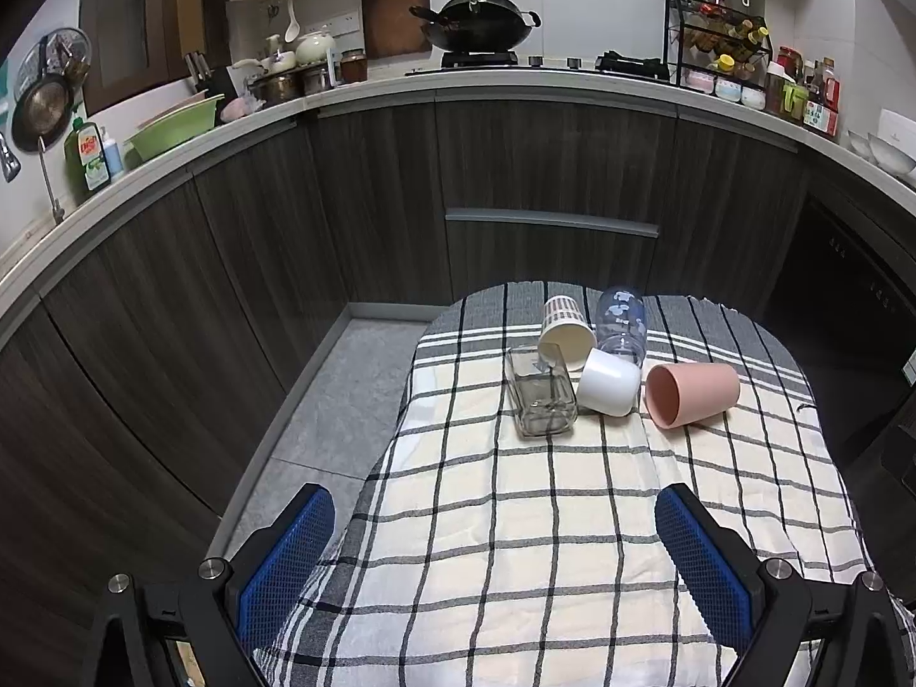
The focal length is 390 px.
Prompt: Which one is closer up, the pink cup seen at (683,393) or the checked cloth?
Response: The checked cloth.

